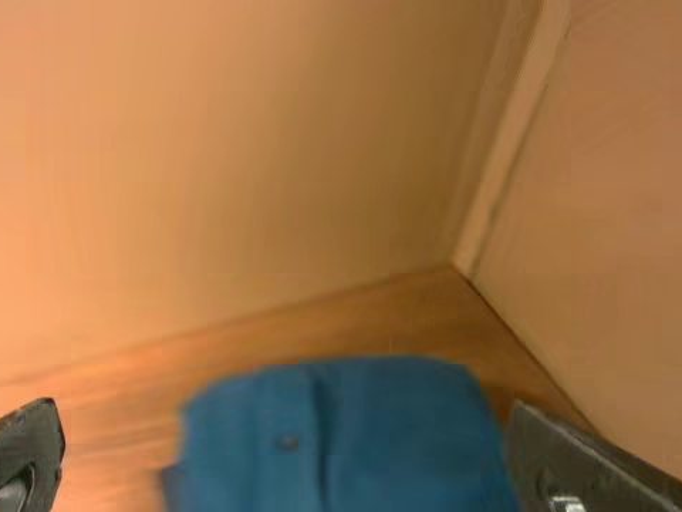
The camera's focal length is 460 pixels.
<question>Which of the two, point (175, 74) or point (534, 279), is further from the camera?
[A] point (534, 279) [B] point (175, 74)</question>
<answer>[A]</answer>
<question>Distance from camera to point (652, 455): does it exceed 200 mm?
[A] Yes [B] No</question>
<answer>[A]</answer>
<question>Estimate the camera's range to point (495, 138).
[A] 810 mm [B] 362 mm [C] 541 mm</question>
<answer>[C]</answer>
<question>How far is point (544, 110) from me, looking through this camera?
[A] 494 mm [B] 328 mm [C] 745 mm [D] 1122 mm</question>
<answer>[A]</answer>
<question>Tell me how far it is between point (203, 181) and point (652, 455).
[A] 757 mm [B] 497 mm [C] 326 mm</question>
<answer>[B]</answer>
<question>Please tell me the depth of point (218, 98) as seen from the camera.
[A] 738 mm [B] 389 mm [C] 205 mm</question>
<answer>[B]</answer>
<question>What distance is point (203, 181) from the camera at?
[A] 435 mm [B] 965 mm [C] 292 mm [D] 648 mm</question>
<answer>[A]</answer>
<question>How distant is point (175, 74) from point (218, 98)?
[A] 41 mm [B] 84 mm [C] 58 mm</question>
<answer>[A]</answer>
